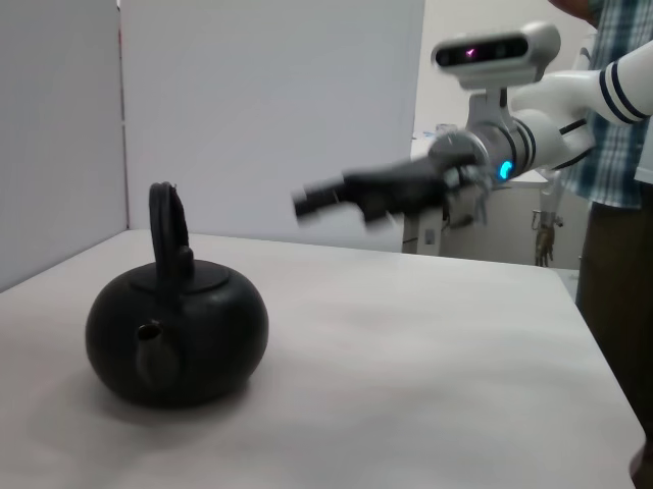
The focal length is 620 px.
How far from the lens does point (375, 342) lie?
0.569 metres

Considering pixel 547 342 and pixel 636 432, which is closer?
pixel 636 432

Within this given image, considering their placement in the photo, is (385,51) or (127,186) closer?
(385,51)

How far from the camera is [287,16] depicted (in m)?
0.783

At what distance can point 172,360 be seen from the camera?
399 millimetres

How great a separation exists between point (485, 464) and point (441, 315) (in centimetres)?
24.4

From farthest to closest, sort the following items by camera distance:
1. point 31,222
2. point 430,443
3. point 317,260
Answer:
1. point 317,260
2. point 31,222
3. point 430,443

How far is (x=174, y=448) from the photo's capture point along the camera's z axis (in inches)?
16.02

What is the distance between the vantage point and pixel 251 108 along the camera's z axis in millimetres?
826

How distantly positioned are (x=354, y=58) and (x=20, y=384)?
534mm

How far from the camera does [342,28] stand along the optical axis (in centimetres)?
77.6

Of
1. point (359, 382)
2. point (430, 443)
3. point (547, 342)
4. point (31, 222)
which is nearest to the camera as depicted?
point (430, 443)

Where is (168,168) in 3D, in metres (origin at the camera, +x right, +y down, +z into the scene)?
(-0.211, -0.110, 0.871)

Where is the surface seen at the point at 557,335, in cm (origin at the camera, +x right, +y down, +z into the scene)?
(22.8, 8.5, 60.2)

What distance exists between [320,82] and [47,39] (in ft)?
1.050

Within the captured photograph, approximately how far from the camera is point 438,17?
8.195ft

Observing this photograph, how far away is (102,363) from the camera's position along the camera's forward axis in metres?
0.436

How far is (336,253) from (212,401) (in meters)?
0.396

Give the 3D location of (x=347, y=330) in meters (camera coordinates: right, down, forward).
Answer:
(0.026, 0.080, 0.592)

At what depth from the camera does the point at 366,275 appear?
747 millimetres

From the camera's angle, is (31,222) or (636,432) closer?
(636,432)

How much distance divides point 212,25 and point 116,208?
10.98 inches

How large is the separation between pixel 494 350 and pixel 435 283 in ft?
0.573
